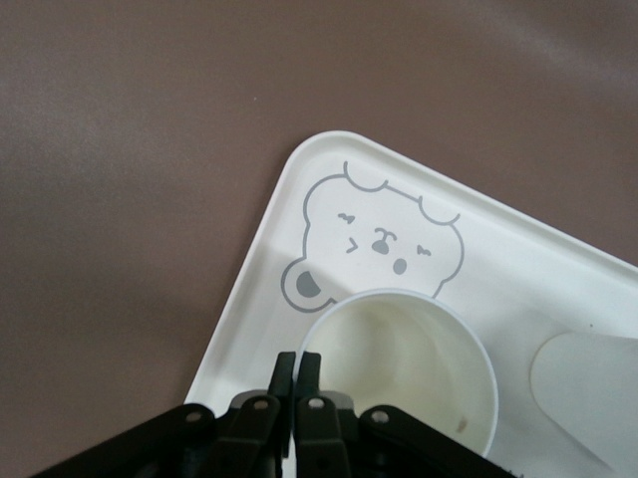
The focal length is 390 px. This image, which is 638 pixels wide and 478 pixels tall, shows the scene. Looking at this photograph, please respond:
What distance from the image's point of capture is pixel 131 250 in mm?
209

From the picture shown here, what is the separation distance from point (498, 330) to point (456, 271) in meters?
0.046

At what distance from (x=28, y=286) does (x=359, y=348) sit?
0.585 ft

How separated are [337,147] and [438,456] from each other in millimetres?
167

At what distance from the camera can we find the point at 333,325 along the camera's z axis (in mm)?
208

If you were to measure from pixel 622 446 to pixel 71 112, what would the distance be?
32.1cm

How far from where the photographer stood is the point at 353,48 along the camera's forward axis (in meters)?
0.229

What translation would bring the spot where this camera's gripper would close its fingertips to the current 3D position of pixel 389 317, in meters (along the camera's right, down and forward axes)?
(0.046, -0.023, 0.042)

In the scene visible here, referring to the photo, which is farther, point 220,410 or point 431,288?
point 431,288

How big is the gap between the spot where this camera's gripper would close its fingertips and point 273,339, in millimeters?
55

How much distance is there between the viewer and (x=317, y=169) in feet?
0.722

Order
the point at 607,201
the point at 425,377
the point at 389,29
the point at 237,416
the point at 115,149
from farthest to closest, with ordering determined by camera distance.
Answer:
the point at 607,201
the point at 389,29
the point at 115,149
the point at 425,377
the point at 237,416

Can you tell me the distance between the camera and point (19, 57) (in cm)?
20.2

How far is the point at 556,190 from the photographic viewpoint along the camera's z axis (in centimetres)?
24.8

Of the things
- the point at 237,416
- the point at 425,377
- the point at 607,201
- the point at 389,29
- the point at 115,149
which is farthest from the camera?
the point at 607,201

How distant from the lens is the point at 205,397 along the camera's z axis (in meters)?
0.209

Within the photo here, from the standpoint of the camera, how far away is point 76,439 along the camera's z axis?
20.4 cm

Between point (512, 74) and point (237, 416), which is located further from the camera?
point (512, 74)

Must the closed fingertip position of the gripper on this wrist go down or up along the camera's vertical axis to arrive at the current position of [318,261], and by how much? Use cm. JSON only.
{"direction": "up", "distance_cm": 5.2}

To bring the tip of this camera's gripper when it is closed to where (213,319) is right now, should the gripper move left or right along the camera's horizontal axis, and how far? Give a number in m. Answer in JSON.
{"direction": "left", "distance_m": 0.050}

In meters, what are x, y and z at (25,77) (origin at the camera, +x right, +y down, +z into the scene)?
(-0.157, -0.088, 0.203)

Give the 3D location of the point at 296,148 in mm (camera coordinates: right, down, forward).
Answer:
(-15, -55, 223)

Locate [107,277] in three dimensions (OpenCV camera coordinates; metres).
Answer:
(-0.116, 0.018, 0.207)

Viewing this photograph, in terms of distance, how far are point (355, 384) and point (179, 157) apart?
6.21 inches

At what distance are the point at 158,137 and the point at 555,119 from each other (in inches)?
9.67

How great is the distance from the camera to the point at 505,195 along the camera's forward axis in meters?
0.242
